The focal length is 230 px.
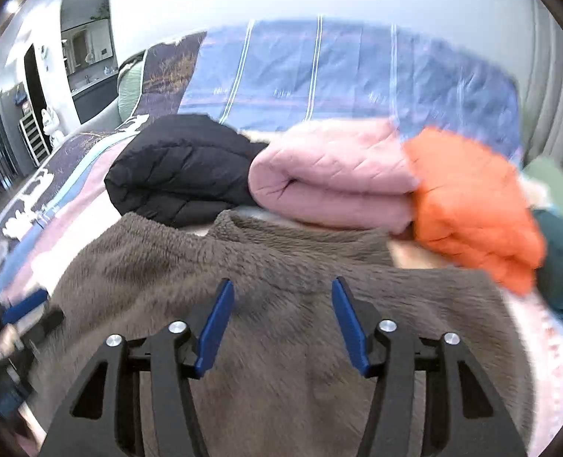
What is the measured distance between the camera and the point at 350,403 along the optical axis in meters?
0.106

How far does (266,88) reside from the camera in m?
0.736

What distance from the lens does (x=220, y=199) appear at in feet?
0.897

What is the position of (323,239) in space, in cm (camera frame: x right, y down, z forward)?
(3.8, 1.0, 20.4)

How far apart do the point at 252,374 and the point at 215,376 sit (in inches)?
0.99

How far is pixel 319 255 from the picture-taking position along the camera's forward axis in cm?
18.6

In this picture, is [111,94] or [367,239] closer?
[367,239]

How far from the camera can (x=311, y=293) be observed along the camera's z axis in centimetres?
16.4

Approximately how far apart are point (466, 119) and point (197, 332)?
3.163 ft

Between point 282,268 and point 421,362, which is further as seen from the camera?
point 282,268

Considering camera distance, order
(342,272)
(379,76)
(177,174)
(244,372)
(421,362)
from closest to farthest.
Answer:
(421,362) < (244,372) < (342,272) < (177,174) < (379,76)

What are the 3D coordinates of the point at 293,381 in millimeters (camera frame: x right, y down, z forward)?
(7, 97, 122)

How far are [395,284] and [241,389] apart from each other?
0.134m

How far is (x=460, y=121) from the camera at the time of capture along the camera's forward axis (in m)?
0.572

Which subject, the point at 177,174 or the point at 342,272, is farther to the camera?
the point at 177,174

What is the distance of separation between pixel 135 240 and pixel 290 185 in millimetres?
174

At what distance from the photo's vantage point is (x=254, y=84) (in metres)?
0.740

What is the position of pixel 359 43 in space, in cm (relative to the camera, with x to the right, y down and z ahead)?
(28.8, -69.3, 61.1)

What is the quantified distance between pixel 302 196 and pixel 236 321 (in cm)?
15.3

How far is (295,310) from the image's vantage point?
157mm

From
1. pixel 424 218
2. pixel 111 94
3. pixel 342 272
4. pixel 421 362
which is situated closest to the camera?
pixel 421 362

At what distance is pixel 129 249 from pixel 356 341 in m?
0.205

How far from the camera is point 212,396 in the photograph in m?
0.114
